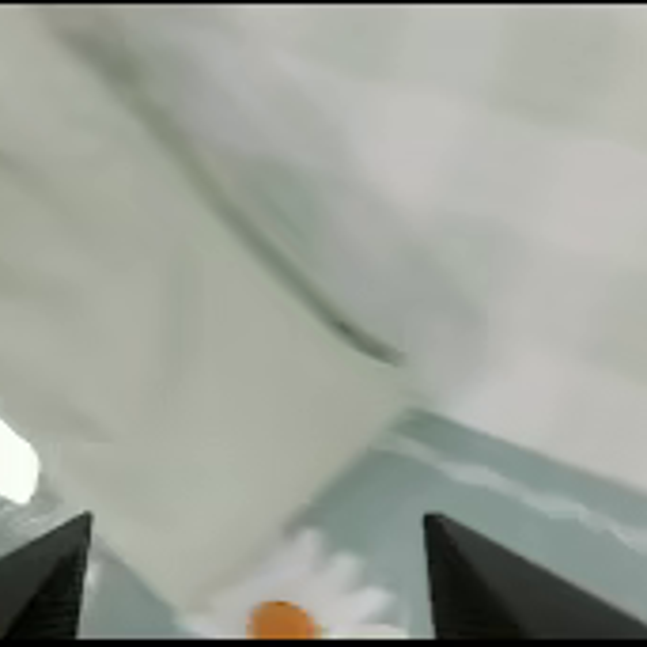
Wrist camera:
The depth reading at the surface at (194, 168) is 0.38 meters.
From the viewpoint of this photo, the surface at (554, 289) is 0.34 meters away.
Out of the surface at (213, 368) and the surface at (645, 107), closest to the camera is the surface at (645, 107).
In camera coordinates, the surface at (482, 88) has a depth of 0.33 meters.
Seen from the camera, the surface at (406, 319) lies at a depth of 0.36 meters.
